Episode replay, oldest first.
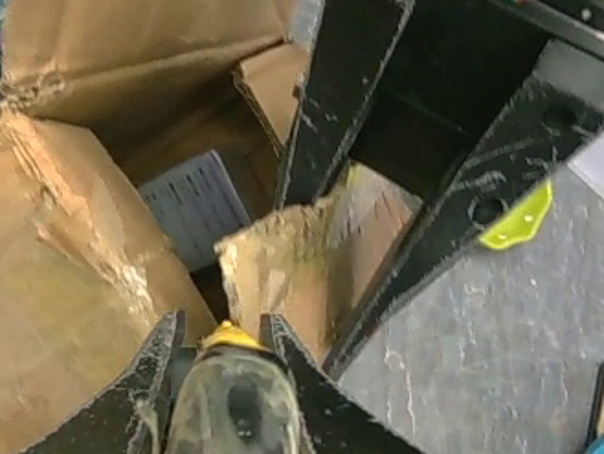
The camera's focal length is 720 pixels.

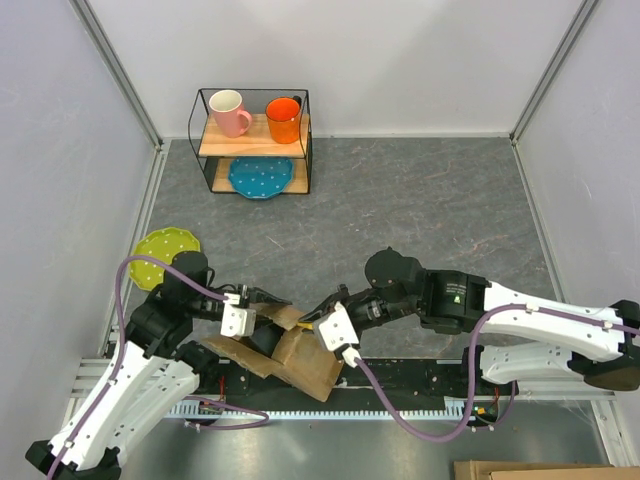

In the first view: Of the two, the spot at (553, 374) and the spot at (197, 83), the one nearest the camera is the spot at (197, 83).
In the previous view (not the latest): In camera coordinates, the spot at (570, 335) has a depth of 0.696 metres.
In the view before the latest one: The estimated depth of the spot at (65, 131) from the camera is 0.184 metres.
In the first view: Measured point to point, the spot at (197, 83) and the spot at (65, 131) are 0.068 metres apart.
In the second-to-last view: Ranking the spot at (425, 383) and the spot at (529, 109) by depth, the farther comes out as the spot at (425, 383).
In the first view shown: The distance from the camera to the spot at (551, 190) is 0.739 metres.
